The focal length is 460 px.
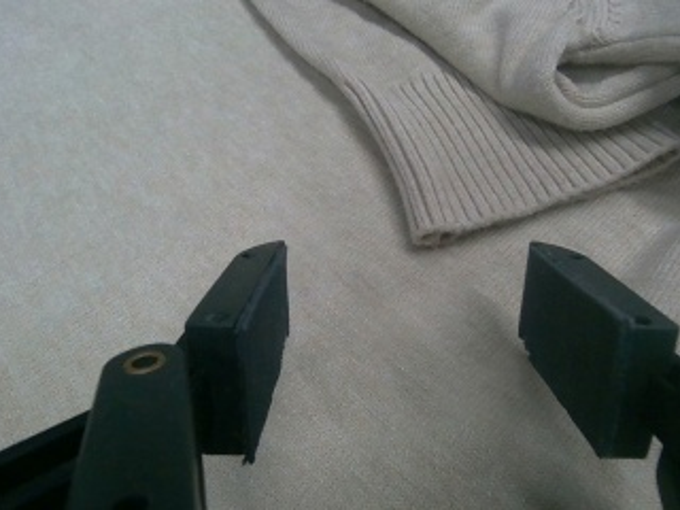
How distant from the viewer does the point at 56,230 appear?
0.141m

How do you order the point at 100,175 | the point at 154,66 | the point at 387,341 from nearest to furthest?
the point at 387,341 → the point at 100,175 → the point at 154,66

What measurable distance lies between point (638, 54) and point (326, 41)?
105 mm

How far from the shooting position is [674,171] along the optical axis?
129 millimetres

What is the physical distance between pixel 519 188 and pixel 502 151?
1.4 cm

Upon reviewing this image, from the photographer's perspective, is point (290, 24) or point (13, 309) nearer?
point (13, 309)

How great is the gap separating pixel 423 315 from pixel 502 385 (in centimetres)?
2.5

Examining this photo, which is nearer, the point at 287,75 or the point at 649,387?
the point at 649,387

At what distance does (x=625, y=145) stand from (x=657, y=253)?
1.27 inches

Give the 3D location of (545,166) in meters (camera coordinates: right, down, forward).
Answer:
(0.060, -0.026, 0.132)

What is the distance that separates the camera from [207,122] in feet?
0.519

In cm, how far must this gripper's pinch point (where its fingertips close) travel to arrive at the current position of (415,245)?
1.9

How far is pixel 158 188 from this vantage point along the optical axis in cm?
14.5

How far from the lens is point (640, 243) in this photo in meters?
0.122

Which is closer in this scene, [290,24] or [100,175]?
[100,175]

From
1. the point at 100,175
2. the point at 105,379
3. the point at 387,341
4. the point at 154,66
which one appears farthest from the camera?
the point at 154,66

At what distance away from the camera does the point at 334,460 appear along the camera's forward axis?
0.102 meters

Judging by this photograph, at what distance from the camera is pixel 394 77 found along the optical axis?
0.160m

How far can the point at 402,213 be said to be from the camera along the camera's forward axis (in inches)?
5.25

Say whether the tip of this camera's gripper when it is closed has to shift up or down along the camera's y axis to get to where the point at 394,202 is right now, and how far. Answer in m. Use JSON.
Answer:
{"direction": "up", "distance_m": 0.022}

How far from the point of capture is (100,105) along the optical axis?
166 millimetres

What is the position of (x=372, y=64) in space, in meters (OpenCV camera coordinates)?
(0.012, -0.068, 0.165)

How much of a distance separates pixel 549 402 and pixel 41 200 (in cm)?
15.5

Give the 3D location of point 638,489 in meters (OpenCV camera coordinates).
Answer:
(0.061, 0.048, 0.091)

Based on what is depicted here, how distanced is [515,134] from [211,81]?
4.23 inches

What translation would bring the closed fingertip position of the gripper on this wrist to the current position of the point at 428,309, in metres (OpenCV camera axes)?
(0.008, 0.008, 0.006)

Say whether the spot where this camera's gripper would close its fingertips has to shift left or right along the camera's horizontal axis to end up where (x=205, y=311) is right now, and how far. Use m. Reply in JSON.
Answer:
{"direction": "left", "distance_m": 0.035}
